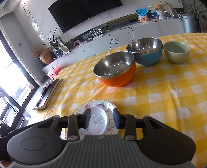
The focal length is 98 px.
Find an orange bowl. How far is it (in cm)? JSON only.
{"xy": [115, 70], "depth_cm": 28.9}
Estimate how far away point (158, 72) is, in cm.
25.0
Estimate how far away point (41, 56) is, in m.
1.843
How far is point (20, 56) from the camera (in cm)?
168.9
